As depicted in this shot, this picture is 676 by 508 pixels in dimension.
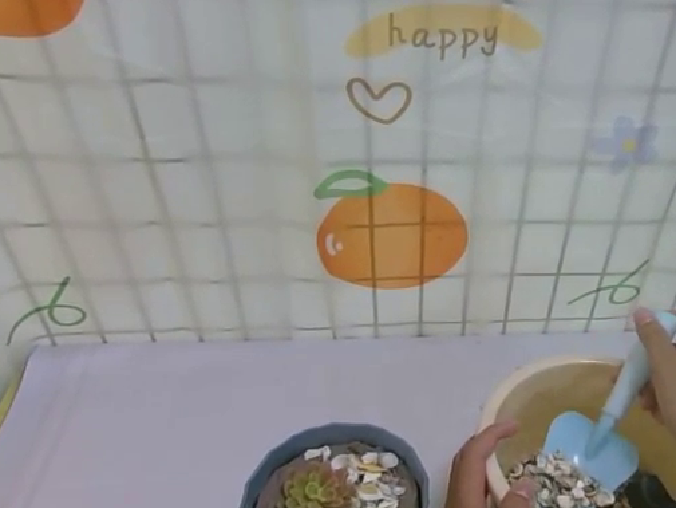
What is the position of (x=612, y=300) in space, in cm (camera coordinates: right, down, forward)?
(32.4, 6.3, 75.0)

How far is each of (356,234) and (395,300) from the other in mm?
121

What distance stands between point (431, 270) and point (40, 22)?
1.425ft

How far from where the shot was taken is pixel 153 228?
722 millimetres

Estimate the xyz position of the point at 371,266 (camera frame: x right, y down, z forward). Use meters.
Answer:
(0.038, 0.015, 0.736)

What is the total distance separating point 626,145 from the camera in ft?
1.908

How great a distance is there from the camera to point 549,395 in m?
0.576

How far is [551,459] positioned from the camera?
0.498 metres

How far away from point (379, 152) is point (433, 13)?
0.155 meters

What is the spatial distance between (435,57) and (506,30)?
0.064 meters

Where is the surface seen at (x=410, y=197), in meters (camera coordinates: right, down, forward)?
(0.072, -0.063, 0.662)

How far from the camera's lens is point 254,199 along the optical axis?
683 mm

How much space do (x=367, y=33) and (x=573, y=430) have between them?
39.1 cm

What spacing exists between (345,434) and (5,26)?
1.474 feet

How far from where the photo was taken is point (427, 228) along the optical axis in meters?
0.690

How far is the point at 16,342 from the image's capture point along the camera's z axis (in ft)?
2.704

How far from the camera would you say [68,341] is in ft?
2.786

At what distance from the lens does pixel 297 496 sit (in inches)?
20.82
